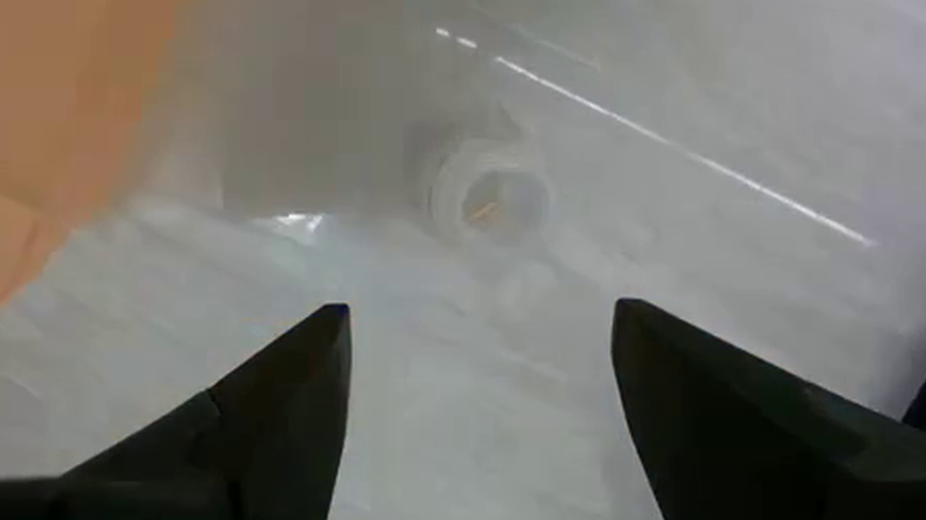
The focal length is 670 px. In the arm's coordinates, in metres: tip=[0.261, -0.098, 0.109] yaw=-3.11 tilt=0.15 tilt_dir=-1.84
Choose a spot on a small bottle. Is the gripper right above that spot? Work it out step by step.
Small bottle: at (484, 185)
Spot straight below the gripper: (450, 207)
Gap right in the image ≈ 0.011 m
Gap up in the image ≈ 0.008 m
Image right, in the arm's axes = (cos(yaw), sin(yaw)) = (cos(-3.11), sin(-3.11)) = (-1.000, -0.032)
Image up, in the arm's axes = (-sin(yaw), cos(yaw)) = (0.032, -1.000)
Move = gap right × image right + gap up × image up = 0.011 × (-1.000, -0.032) + 0.008 × (0.032, -1.000) = (-0.011, -0.008) m
Target = tip + move = (0.261, -0.098) + (-0.011, -0.008) = (0.250, -0.106) m
Distance to move = √((-0.011)² + (-0.008)²) = 0.014 m
Lined up (within 0.02 m)? 0.014 < 0.02, so yes
